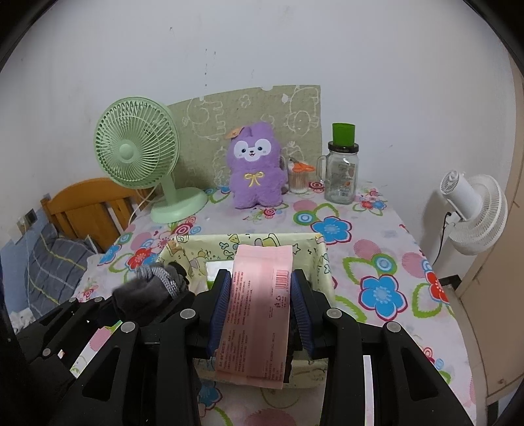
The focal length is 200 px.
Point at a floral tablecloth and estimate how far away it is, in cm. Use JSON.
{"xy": [377, 262], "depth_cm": 29.6}
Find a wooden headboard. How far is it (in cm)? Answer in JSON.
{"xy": [88, 210], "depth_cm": 67.2}
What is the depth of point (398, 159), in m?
0.504
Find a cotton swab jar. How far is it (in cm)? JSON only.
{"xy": [298, 180], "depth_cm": 50.0}
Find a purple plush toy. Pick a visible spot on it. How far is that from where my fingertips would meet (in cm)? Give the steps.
Where the fingertips would meet: at (262, 280), depth ≈ 12.9 cm
Purple plush toy: at (255, 170), depth ≈ 45.2 cm
Ahead = object depth - fingertip depth = 45.2 - 12.9 = 32.3 cm
Right of the fingertips ≈ -1.1 cm
Down from the fingertips ≈ -15.9 cm
Straight-line distance = sqrt(ahead^2 + right^2 + down^2) = sqrt(32.3^2 + (-1.1)^2 + (-15.9)^2) = 36.0 cm
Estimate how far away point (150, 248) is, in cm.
40.0
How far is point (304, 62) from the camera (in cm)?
38.7
